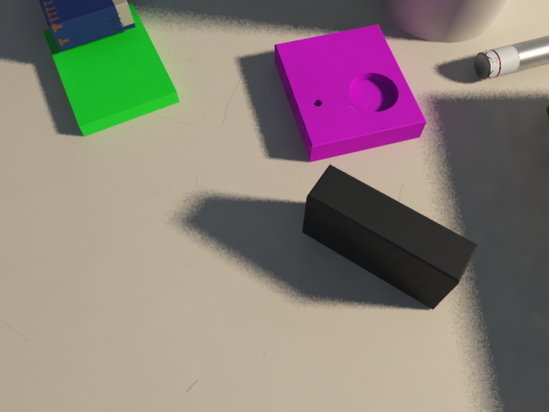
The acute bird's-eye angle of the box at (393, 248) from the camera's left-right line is 33 deg.
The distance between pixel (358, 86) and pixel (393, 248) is 10 cm.
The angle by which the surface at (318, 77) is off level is 0 deg.
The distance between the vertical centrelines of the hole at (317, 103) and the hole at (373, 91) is 3 cm.
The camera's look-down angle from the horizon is 62 deg.
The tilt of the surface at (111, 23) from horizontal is 80 deg.
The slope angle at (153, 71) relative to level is 0 deg.
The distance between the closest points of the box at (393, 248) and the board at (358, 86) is 2 cm.
